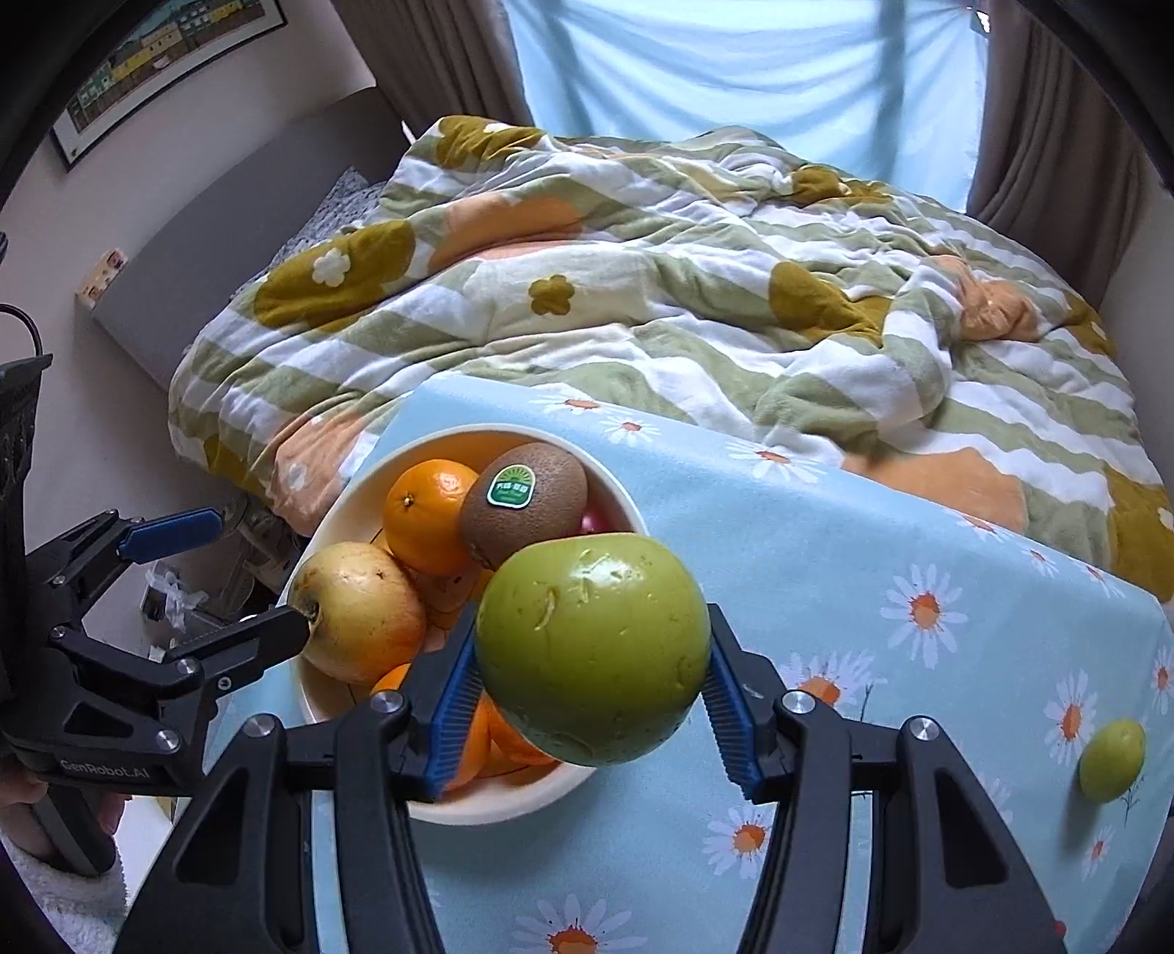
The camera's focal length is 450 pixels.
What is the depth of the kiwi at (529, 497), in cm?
19.5
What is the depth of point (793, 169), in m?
0.69
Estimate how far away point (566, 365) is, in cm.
55.7
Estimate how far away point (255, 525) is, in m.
0.96
